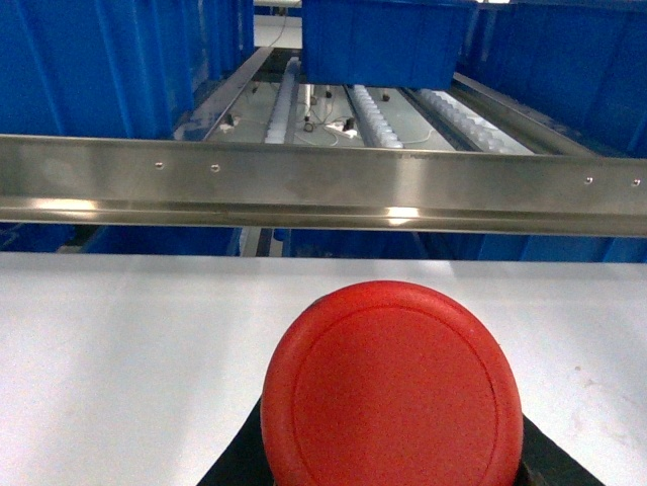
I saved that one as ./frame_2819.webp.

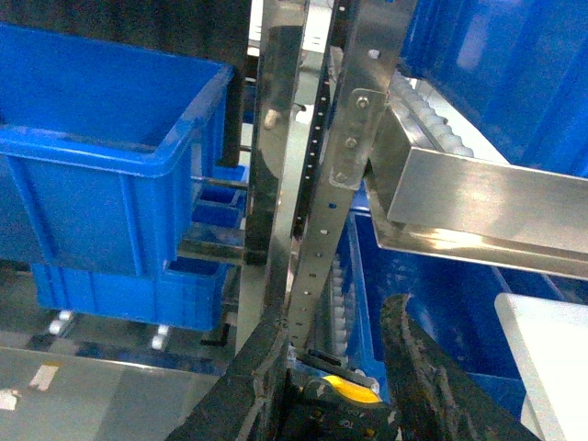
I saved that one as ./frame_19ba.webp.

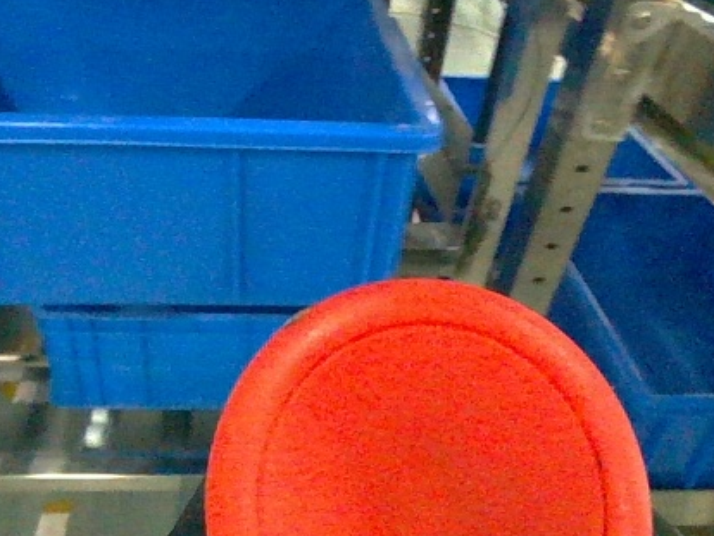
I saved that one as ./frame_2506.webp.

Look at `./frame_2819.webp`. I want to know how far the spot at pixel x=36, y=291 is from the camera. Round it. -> ~48 cm.
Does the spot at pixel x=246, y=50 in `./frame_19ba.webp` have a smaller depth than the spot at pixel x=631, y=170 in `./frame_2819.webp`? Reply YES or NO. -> NO.
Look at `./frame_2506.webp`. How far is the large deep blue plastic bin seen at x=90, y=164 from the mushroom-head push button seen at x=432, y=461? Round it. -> ~41 cm.
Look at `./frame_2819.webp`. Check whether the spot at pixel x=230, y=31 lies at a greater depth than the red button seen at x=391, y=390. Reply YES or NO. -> YES.
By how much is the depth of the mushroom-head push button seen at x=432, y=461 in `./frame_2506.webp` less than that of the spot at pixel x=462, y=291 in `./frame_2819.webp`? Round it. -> 46 cm.
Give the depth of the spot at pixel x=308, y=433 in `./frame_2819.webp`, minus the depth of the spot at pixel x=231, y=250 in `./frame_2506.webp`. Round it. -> -42 cm.
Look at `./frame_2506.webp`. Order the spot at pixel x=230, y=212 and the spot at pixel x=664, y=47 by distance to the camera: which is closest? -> The spot at pixel x=230, y=212.
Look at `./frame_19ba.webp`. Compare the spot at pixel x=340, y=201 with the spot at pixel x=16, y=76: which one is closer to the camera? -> The spot at pixel x=340, y=201.
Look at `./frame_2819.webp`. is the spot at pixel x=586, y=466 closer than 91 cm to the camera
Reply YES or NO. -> YES.
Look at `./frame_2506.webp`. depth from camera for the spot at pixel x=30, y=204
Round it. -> ~44 cm.
